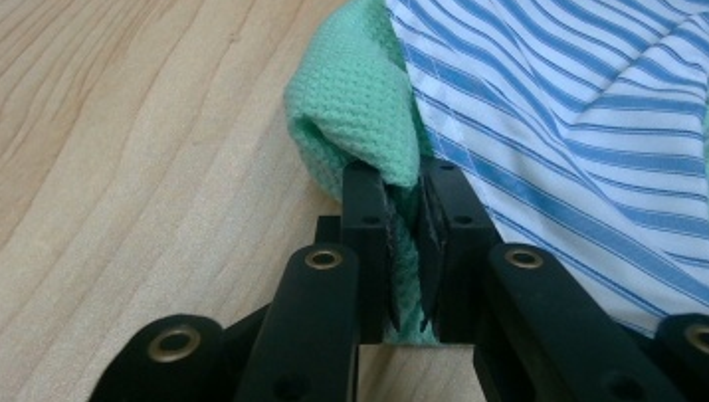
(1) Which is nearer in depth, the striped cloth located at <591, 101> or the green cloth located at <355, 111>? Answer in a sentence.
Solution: Comparing the striped cloth located at <591, 101> and the green cloth located at <355, 111>, the smaller distance from the camera belongs to the green cloth.
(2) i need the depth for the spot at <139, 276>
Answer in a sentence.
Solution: The camera sees the spot at <139, 276> at a depth of 0.106 metres.
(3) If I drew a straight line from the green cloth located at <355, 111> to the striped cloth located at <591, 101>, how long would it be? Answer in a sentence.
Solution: The green cloth located at <355, 111> and the striped cloth located at <591, 101> are 0.081 metres apart.
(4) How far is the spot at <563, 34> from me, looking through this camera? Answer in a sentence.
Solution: From the lens, the spot at <563, 34> is about 0.139 metres away.
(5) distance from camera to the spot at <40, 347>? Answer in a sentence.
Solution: From where the picture was taken, the spot at <40, 347> is about 0.098 metres away.
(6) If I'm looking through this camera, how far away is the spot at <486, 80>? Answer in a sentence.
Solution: The spot at <486, 80> has a depth from the camera of 0.117 metres.
